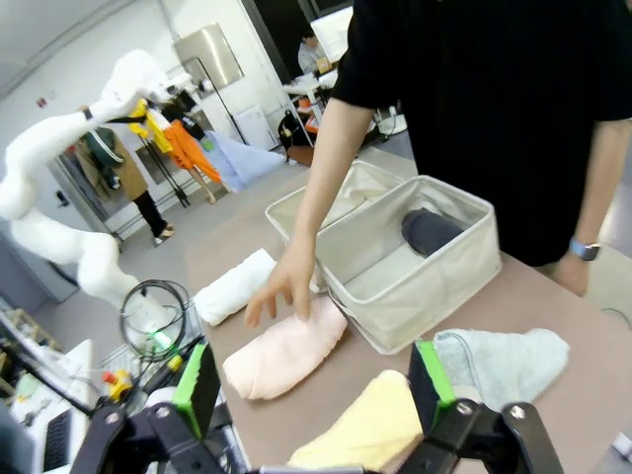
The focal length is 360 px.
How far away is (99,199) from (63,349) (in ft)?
6.085

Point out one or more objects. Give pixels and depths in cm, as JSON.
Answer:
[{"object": "yellow towel", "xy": [365, 434], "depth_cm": 42.1}]

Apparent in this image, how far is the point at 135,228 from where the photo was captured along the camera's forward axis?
4217 millimetres

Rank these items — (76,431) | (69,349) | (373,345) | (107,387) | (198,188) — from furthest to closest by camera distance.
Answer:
(198,188) → (69,349) → (107,387) → (76,431) → (373,345)

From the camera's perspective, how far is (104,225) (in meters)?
3.902

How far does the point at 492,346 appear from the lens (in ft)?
1.133

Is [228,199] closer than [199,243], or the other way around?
[199,243]

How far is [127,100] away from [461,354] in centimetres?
90.7

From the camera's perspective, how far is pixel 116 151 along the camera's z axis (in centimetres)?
314.6

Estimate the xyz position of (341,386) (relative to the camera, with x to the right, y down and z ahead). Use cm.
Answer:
(4.0, 23.4, 56.5)

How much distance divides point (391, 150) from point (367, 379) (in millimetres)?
2814

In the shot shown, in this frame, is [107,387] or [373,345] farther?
[107,387]

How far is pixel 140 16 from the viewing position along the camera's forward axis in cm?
337.7

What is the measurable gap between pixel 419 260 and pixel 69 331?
3.789 meters

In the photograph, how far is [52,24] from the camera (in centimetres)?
268.7

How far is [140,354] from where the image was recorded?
0.967 meters

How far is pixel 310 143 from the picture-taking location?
12.816 feet

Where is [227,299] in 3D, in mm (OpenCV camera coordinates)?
(-201, 121, 784)
